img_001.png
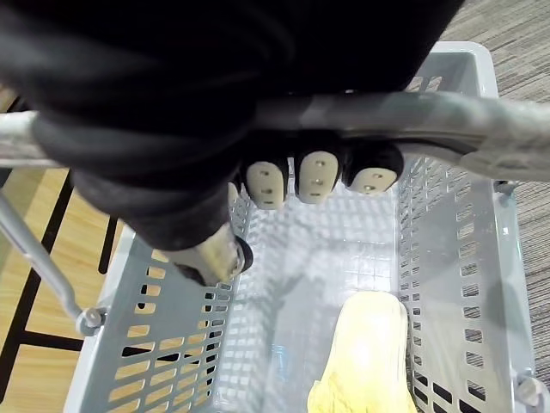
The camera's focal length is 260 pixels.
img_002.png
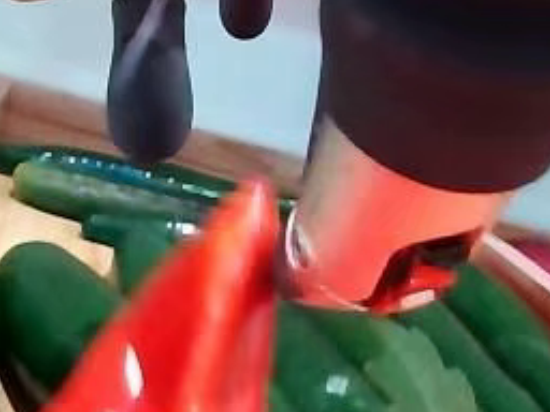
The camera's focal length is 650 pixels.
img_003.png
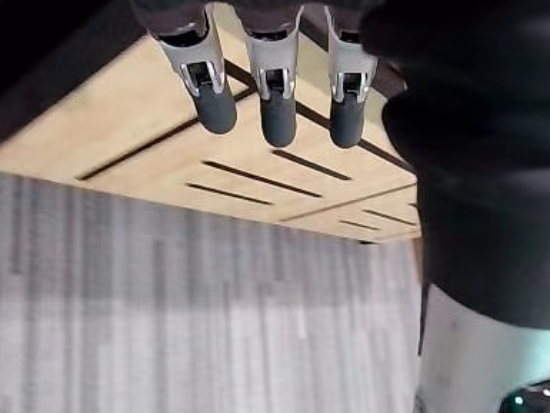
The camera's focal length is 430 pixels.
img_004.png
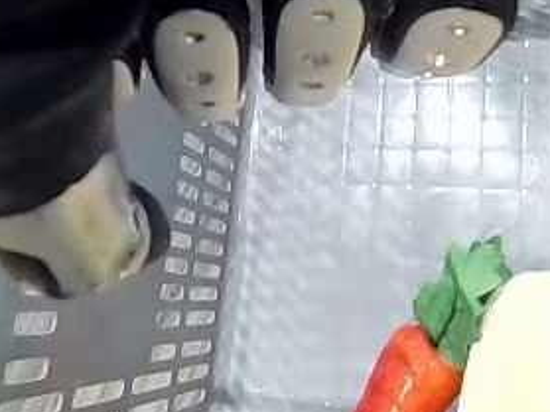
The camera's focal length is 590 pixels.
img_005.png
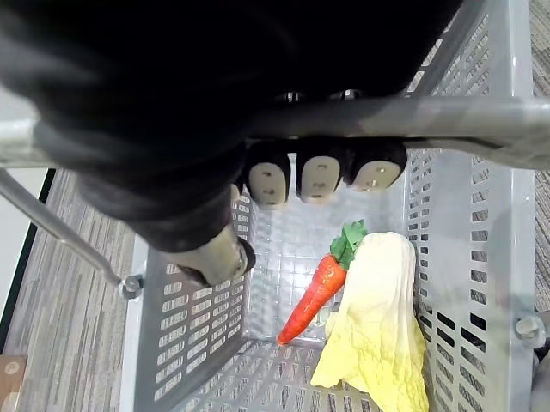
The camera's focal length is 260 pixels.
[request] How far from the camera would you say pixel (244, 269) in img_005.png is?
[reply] It's roughly 11.4 cm from the lens.
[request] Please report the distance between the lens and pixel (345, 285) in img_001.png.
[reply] Approximately 30.7 cm.
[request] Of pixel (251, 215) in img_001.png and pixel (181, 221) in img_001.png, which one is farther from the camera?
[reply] Farther: pixel (251, 215) in img_001.png
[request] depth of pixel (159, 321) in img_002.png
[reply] Depth: 12.6 cm.
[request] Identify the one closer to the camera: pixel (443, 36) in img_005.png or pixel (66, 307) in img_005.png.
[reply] pixel (443, 36) in img_005.png
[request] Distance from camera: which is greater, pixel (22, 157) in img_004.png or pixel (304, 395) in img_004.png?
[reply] The more distant is pixel (304, 395) in img_004.png.
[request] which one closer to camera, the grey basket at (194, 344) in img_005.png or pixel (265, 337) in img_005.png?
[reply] That would be the grey basket at (194, 344) in img_005.png.
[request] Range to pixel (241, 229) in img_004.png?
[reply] I'd say 35.0 cm.
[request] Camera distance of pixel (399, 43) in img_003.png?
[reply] Looks like 6.2 cm.
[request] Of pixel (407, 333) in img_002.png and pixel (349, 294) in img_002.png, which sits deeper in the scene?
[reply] Pixel (407, 333) in img_002.png is deeper.
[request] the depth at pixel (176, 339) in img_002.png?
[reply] About 12.4 cm from the camera.
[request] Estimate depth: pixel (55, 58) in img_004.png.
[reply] It's about 5.8 cm away.
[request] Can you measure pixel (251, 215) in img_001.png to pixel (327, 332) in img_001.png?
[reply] Straight line: 17.8 cm.
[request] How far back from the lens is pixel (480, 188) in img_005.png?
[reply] It's about 17.9 cm away.
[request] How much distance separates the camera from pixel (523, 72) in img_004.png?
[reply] Somewhere near 31.7 cm.
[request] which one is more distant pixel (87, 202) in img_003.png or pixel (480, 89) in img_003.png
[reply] Pixel (87, 202) in img_003.png, it's more distant.
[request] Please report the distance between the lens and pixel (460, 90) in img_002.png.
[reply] Estimated at 7.0 cm.
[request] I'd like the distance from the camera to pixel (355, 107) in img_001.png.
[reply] The camera is 7.0 cm from pixel (355, 107) in img_001.png.
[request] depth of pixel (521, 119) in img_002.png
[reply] The camera is 7.2 cm from pixel (521, 119) in img_002.png.
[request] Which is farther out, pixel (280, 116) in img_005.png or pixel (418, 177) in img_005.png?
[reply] That would be pixel (418, 177) in img_005.png.
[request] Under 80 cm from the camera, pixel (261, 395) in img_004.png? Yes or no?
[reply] yes
